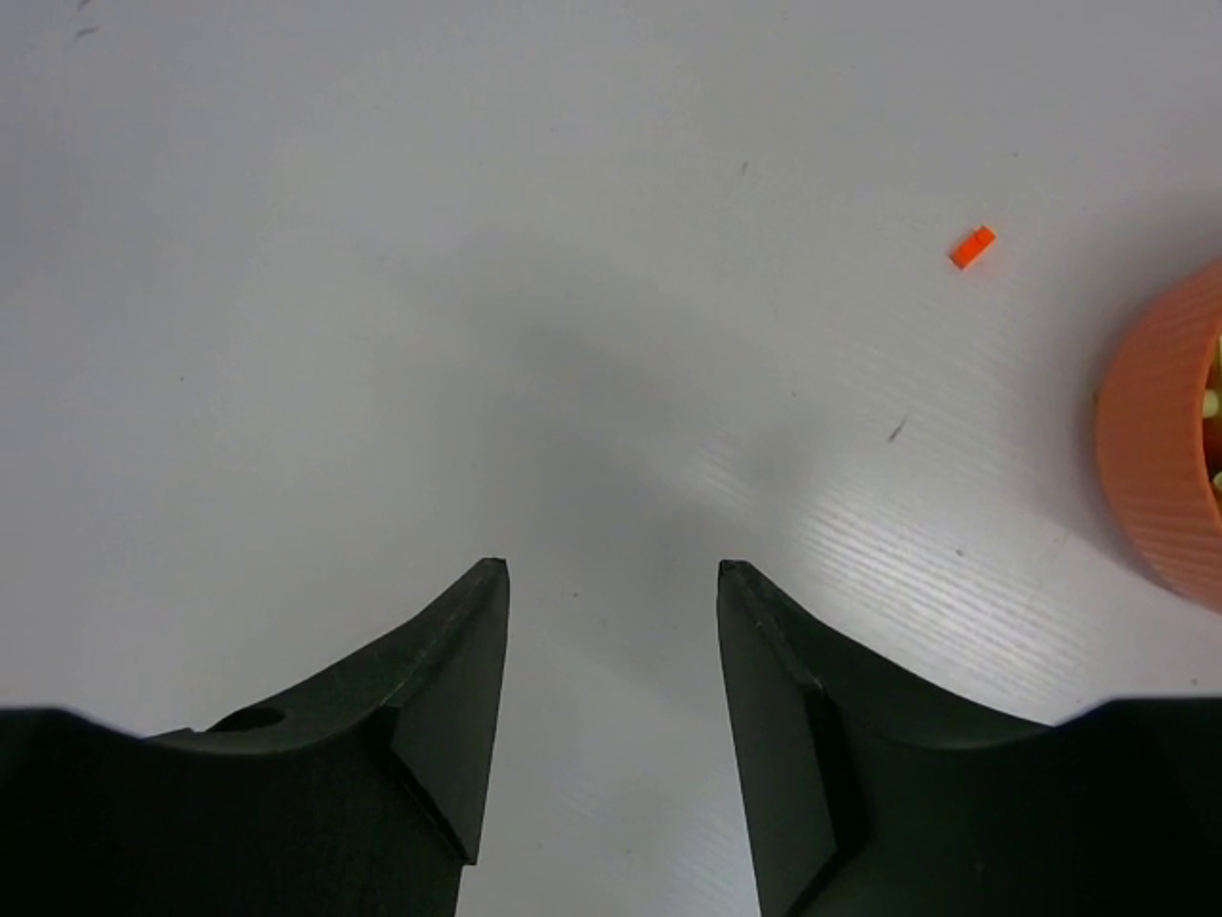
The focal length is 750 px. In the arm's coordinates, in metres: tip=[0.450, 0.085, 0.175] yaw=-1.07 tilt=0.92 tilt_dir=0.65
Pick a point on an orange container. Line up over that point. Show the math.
Orange container: at (1148, 411)
Where the gripper would land: (696, 535)
Offset right in the picture ~ 0.155 m
Offset up in the picture ~ 0.044 m
Picture right, in the arm's axes = (cos(yaw), sin(yaw)) = (cos(-1.07), sin(-1.07)) = (0.480, -0.877)
Picture up, in the arm's axes = (-sin(yaw), cos(yaw)) = (0.877, 0.480)
Move = offset right * picture right + offset up * picture up = 0.155 * (0.480, -0.877) + 0.044 * (0.877, 0.480) = (0.113, -0.115) m
Target = tip + move = (0.450, 0.085) + (0.113, -0.115) = (0.563, -0.030) m
Length of the move = sqrt(0.113**2 + (-0.115)**2) = 0.161 m
Lined up already (within 0.02 m)? 0.161 >= 0.02, so no
